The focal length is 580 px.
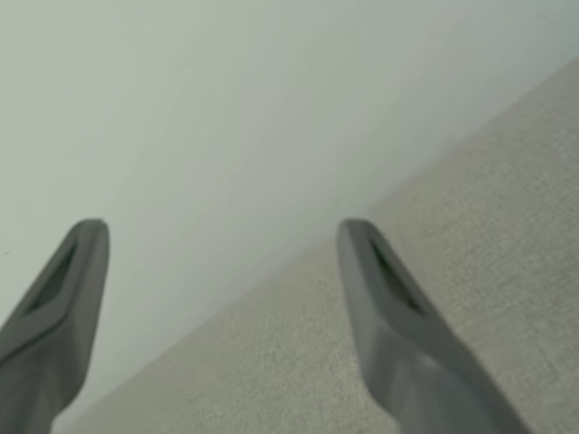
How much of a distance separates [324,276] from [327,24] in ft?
0.929

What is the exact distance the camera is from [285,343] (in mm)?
405

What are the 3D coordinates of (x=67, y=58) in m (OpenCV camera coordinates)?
(-0.242, -0.175, 0.599)

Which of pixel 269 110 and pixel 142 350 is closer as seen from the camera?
pixel 269 110

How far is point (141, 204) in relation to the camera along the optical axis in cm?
68.5

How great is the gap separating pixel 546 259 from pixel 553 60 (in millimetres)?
383

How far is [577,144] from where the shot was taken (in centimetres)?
35.4

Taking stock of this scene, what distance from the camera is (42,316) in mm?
81

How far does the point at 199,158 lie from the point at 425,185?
301 mm

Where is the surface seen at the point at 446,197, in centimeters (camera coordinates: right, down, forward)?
(10.6, -1.3, 40.8)

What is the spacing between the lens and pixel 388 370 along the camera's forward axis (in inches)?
3.37

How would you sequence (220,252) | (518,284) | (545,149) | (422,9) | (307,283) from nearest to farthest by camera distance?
(518,284) → (545,149) → (307,283) → (422,9) → (220,252)

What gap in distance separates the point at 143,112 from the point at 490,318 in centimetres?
45.5

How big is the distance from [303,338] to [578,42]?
0.431 m

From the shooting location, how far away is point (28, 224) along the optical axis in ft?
2.288

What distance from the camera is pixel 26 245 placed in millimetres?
713

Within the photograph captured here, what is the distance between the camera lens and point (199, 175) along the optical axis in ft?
2.188

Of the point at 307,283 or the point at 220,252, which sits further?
the point at 220,252

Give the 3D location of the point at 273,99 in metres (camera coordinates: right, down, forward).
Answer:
(-0.018, -0.129, 0.625)

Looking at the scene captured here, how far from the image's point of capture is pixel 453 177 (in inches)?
16.62

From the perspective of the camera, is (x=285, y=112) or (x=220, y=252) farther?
(x=220, y=252)

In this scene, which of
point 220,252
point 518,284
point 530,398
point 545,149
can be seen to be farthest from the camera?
point 220,252

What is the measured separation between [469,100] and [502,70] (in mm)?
42
